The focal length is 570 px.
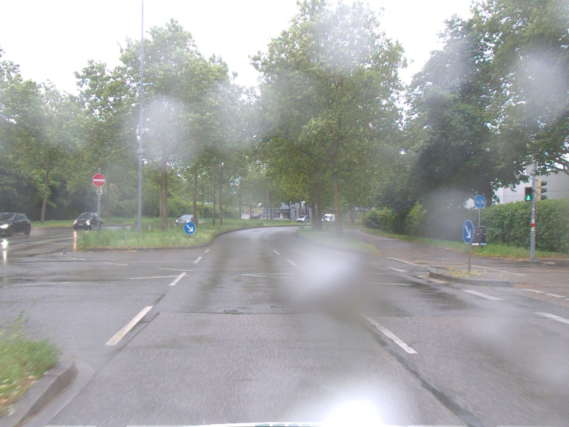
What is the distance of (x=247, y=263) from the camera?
59.7 feet

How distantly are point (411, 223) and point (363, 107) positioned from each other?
20803 mm

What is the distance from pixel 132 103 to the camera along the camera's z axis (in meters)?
31.5

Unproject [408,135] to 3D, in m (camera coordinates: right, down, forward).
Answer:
(7.35, -4.38, 34.19)

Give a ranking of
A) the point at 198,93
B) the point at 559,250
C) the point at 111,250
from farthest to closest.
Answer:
1. the point at 198,93
2. the point at 559,250
3. the point at 111,250

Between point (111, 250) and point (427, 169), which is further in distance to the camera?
point (427, 169)

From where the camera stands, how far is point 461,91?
41198mm

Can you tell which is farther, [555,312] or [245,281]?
[245,281]

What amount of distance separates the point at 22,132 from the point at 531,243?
34603 millimetres

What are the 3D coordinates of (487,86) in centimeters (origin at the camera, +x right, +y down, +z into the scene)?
(1380, -827, 3946)

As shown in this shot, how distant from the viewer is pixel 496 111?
35989 mm

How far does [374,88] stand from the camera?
37.4 m

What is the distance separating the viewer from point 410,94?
142 ft

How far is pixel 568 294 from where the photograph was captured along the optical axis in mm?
12403

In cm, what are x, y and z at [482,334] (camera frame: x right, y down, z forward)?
(266, 156, 782)

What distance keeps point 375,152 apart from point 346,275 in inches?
808

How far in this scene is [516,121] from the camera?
3120 centimetres

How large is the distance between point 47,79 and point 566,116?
1680 inches

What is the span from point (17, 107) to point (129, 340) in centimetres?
3763

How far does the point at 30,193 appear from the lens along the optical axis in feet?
192

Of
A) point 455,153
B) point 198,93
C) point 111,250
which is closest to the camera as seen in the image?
point 111,250

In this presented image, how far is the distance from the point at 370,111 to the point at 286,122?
538cm

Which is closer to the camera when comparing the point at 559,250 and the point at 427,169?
the point at 559,250
